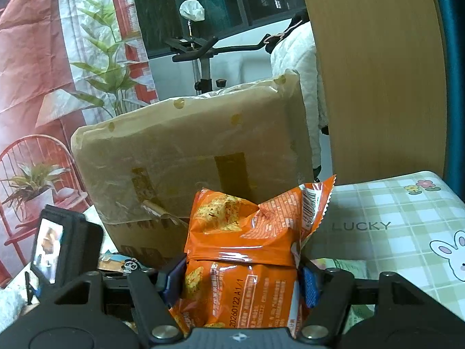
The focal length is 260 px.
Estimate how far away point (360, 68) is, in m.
0.48
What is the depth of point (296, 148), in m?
0.22
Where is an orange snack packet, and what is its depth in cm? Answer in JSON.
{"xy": [242, 248], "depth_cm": 11.5}
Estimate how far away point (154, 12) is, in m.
1.48
